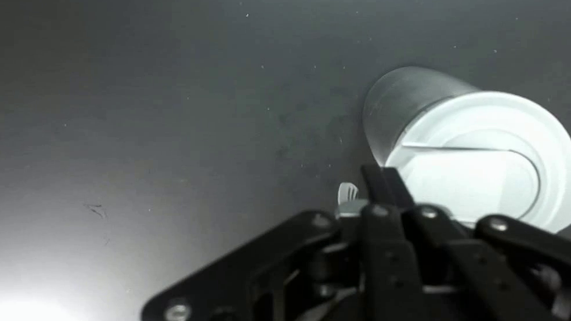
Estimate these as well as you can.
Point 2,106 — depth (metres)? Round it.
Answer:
0.49 m from the camera.
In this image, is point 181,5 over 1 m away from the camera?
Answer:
No.
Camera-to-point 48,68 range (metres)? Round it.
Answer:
Its depth is about 0.47 m.
